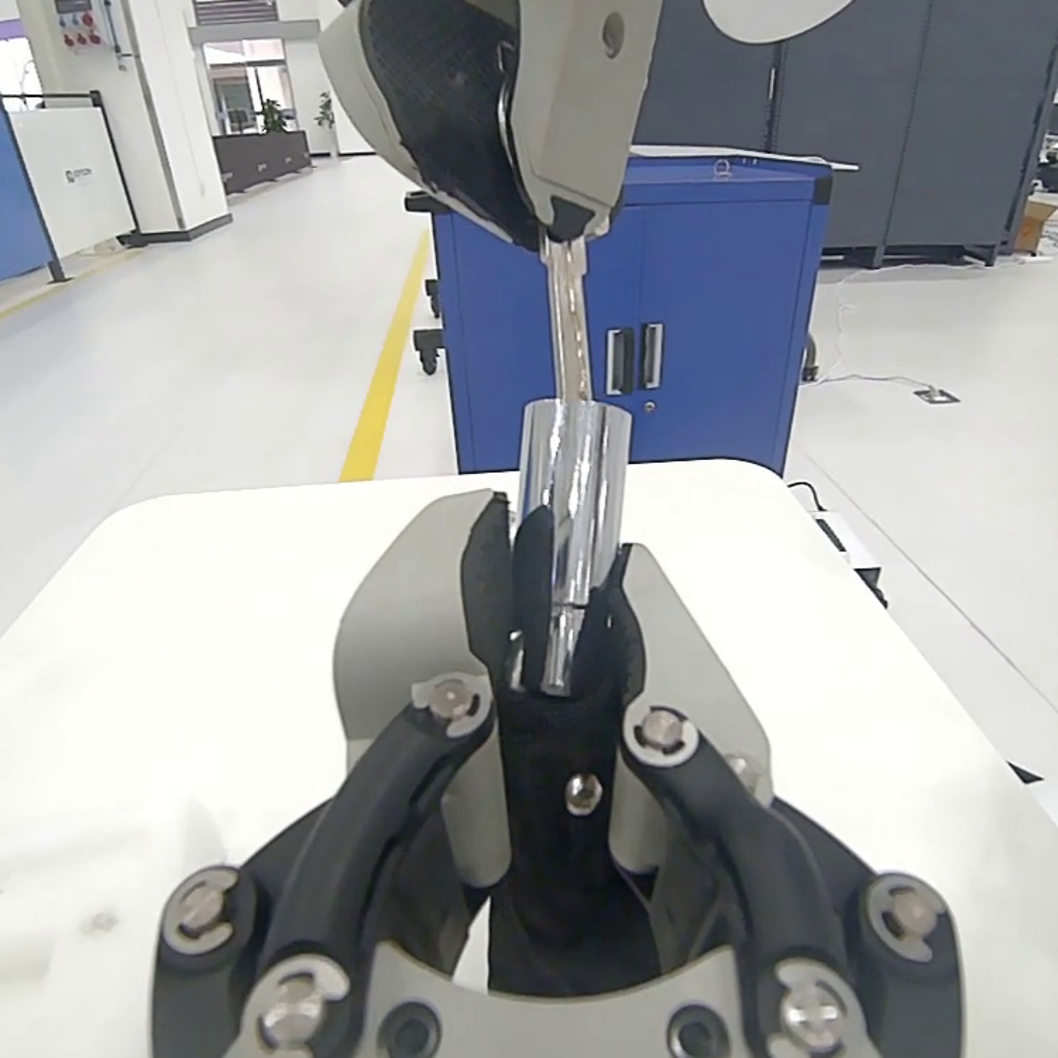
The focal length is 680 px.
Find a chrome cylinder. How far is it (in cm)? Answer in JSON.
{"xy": [579, 443], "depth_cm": 11.4}
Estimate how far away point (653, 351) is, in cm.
114.9
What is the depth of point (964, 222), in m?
3.964
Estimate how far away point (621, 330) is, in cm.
112.2
